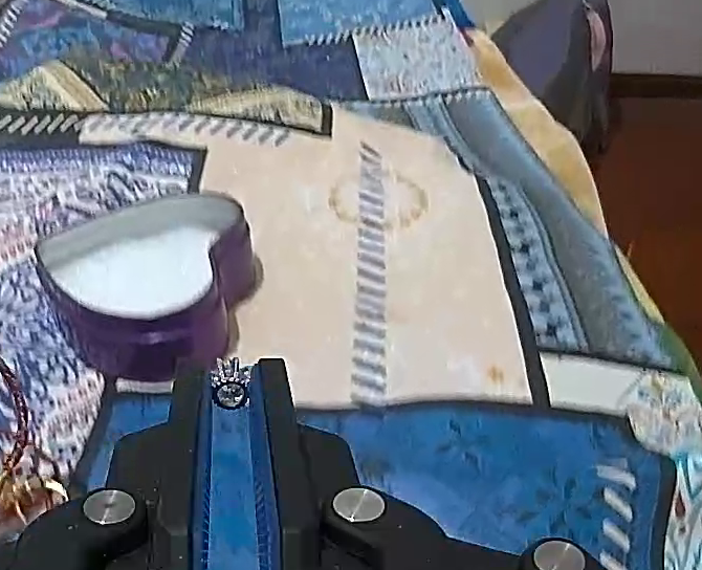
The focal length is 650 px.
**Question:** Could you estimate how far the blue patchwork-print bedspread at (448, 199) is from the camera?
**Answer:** That's 359 millimeters.

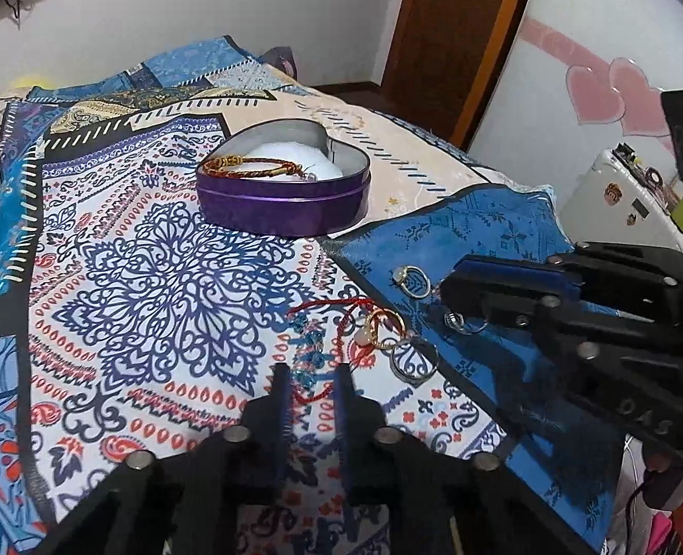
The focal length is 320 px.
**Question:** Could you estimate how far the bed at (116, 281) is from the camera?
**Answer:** That's 137 millimeters.

